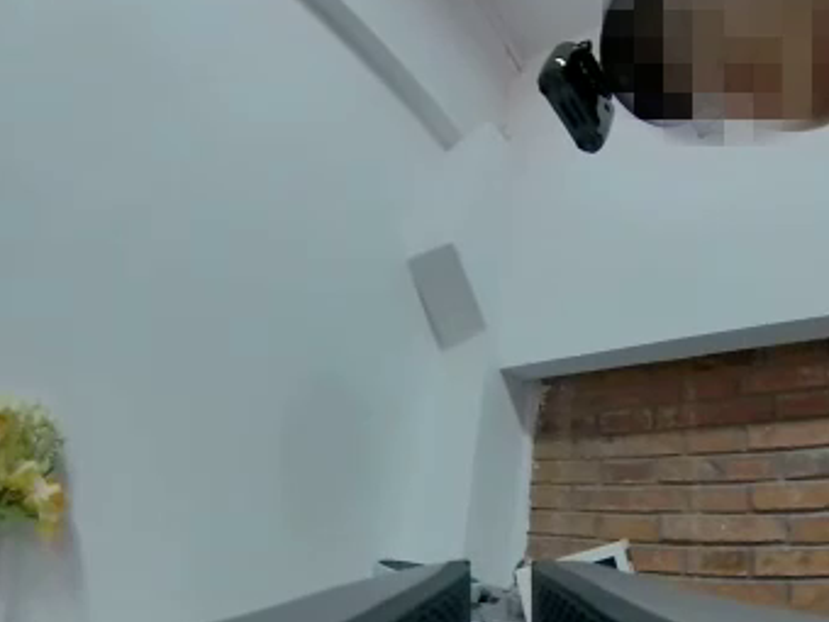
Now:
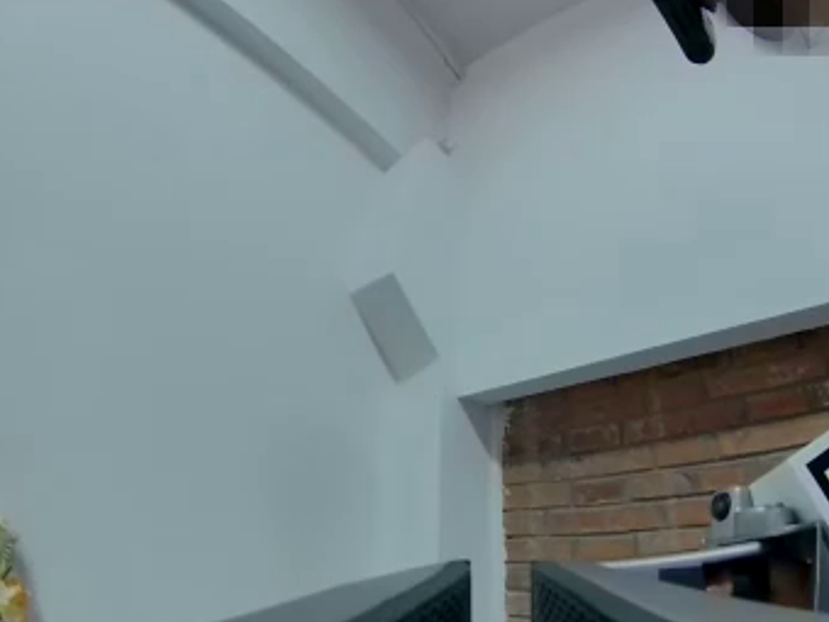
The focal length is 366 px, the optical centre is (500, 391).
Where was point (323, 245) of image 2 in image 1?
[385, 211]
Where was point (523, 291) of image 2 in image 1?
[572, 274]
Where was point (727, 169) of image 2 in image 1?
[777, 178]
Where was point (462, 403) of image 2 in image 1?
[503, 376]
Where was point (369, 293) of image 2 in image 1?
[425, 261]
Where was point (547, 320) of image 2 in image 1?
[594, 303]
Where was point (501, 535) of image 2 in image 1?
[526, 507]
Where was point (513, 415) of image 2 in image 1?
[549, 393]
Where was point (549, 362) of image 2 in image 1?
[593, 341]
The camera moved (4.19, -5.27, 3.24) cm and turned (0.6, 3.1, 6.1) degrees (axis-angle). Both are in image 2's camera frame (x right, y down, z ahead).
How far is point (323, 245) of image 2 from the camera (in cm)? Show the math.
Match in image 1: (385, 211)
Lens distortion: too large to triangulate
Depth by eye ≈ 74.7 cm
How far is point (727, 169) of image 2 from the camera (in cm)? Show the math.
Match in image 1: (777, 178)
Lens distortion: too large to triangulate
Depth by eye ≈ 61.6 cm
